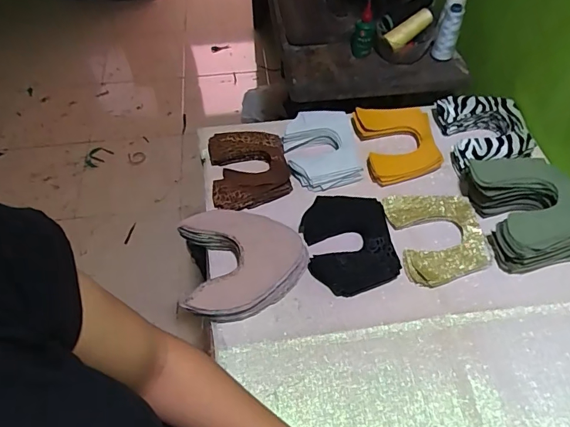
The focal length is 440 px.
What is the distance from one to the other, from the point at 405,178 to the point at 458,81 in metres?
0.360

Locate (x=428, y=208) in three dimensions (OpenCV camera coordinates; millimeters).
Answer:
(231, -8, 716)

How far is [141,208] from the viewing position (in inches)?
66.39

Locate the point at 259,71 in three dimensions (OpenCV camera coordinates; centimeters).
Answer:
(-13.5, -73.2, 224.9)

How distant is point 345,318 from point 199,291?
0.211 m

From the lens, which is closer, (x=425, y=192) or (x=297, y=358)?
(x=297, y=358)

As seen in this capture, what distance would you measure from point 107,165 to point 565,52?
5.433 ft

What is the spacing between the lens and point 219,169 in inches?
30.86

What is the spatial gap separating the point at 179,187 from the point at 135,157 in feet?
1.008

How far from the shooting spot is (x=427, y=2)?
1004 mm

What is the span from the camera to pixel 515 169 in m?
0.698

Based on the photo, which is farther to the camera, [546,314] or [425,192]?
[425,192]

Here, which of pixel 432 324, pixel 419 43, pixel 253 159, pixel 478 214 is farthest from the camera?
pixel 419 43

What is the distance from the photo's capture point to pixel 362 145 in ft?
2.639

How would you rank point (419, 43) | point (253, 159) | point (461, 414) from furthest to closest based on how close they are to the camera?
point (419, 43), point (253, 159), point (461, 414)

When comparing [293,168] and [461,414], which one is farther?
[293,168]

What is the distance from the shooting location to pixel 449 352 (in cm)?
58.9

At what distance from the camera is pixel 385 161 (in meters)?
0.777

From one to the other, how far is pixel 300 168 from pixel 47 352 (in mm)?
584

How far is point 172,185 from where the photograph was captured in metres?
1.752

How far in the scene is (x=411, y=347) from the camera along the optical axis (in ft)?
1.945

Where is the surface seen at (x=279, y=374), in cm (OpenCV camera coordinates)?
(-0.7, 21.0, 57.2)

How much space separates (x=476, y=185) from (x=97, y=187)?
5.162 feet
